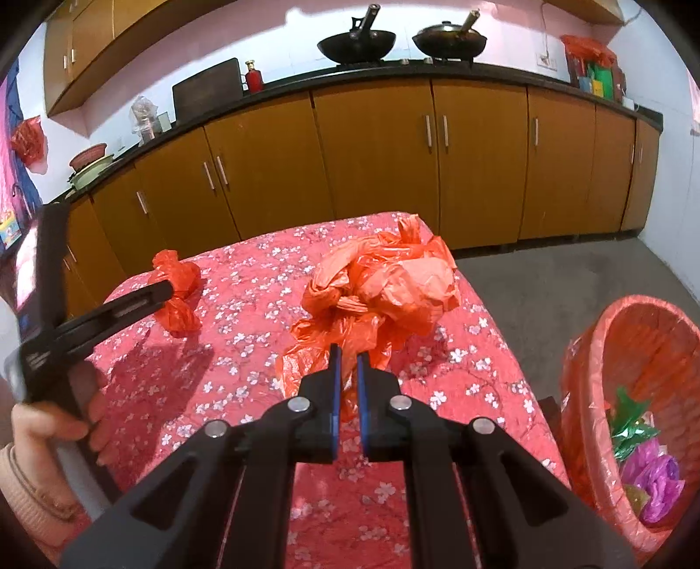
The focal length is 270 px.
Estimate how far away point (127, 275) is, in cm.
105.9
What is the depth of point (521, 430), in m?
0.121
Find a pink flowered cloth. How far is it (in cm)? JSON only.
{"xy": [166, 386], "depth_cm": 19.0}
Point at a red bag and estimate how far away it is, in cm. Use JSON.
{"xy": [385, 287], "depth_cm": 11.9}
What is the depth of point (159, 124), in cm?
94.8
